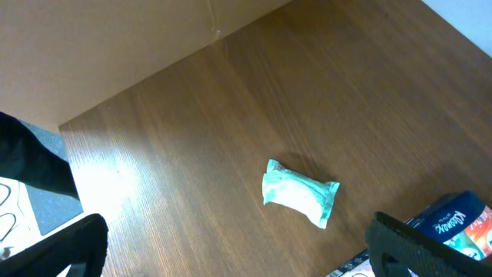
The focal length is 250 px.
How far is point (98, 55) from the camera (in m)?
0.435
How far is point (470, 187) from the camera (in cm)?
39.8
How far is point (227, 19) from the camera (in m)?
0.517
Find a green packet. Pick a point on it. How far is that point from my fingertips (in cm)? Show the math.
Where the fingertips would meet: pixel (244, 227), depth ≈ 9.5 cm
Green packet: pixel (290, 189), depth ≈ 38.9 cm
Ahead = object depth − fingertip depth = 38.9 − 9.5 = 29.4 cm
Right of the fingertips ≈ 7.0 cm
Down from the fingertips ≈ 4.5 cm
Straight-line distance = √(ahead² + right² + down²) = √(29.4² + 7.0² + 4.5²) = 30.6 cm
